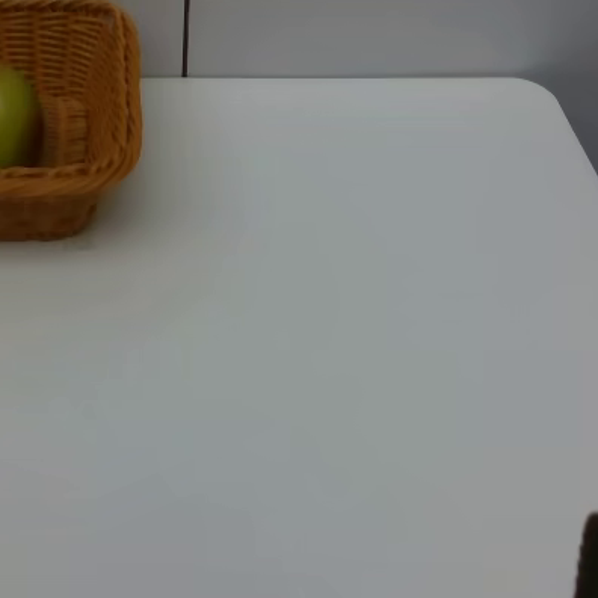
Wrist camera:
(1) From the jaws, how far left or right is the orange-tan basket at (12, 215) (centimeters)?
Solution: Left by 10.8 cm
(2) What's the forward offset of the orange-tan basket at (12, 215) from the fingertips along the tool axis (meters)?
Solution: 0.418 m
